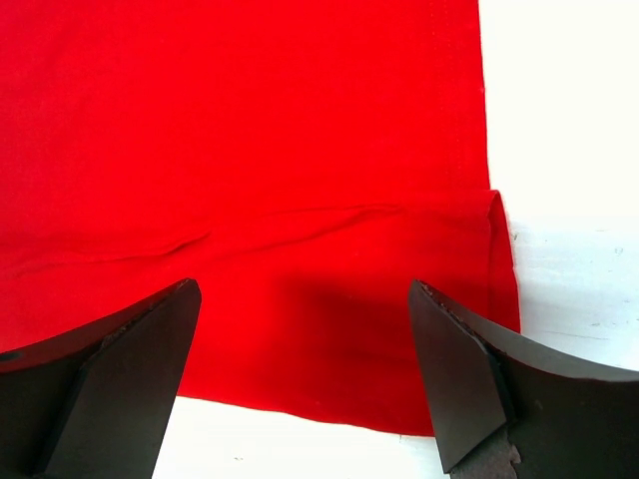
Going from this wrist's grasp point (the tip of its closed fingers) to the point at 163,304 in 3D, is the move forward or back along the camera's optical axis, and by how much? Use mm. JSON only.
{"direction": "back", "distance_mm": 34}

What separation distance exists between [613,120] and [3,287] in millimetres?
425

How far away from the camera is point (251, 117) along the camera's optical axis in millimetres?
211

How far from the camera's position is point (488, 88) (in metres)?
0.171

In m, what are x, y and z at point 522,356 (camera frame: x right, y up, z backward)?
(0.040, -0.022, -0.077)

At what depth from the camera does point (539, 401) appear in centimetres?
6.3

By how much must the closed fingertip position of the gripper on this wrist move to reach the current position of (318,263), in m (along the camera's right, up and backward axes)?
(0.005, 0.006, -0.065)

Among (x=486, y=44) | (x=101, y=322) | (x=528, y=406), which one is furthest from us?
(x=486, y=44)

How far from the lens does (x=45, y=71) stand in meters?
0.255

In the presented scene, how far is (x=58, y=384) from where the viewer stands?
6.9 centimetres

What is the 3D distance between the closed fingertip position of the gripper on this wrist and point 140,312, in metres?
0.061

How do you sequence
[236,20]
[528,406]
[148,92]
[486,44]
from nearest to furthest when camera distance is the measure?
1. [528,406]
2. [486,44]
3. [236,20]
4. [148,92]

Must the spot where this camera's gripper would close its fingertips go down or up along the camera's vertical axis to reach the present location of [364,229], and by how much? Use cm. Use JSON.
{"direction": "up", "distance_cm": 2.5}

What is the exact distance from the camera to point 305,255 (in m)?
0.216

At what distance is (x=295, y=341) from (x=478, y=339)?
0.503ft

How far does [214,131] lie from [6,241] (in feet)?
0.698

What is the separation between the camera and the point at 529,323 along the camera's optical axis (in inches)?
7.22

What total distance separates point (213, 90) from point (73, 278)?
0.185 metres

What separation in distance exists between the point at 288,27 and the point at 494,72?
10.2cm

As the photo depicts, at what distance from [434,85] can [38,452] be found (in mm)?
185

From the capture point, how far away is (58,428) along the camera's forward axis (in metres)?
0.070

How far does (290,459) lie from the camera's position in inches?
9.82

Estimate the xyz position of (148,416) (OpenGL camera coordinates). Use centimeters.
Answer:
(-4.7, -4.7, -10.6)

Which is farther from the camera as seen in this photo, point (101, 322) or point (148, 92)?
point (148, 92)

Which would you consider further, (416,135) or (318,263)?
(318,263)

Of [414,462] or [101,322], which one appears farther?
[414,462]

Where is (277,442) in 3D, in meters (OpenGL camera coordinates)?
(-0.028, -0.127, -0.250)
